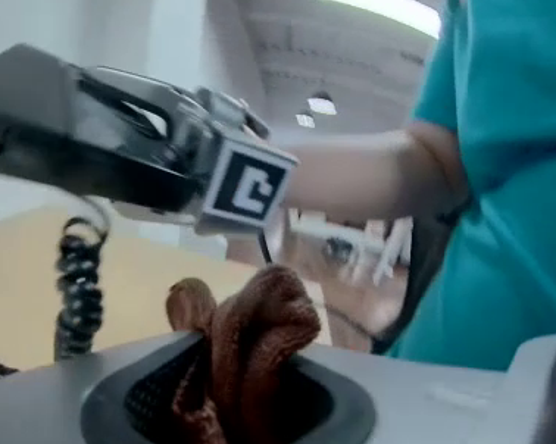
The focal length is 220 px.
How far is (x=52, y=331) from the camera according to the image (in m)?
0.207

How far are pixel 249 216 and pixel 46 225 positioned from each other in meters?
0.730

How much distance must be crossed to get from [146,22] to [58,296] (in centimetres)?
100.0

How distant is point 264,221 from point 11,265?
0.568 meters

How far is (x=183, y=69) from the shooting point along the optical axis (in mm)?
968

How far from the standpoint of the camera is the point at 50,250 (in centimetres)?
36.0

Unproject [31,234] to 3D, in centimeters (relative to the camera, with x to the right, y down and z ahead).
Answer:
(-66.8, 3.5, 36.9)

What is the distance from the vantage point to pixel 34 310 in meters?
0.213

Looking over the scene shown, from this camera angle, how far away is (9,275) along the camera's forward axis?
23.0 cm

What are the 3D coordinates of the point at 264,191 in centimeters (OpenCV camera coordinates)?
(-0.9, -2.0, 14.5)

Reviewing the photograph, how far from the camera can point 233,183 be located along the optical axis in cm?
12.9

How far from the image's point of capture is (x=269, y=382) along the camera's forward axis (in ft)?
0.259

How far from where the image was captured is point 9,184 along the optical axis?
0.374m

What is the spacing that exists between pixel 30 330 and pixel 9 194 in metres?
0.589

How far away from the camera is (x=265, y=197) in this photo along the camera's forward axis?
14.8 centimetres

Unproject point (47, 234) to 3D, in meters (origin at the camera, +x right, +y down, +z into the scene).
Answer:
(-0.632, 0.036, 0.403)

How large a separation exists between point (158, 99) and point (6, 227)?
722 mm
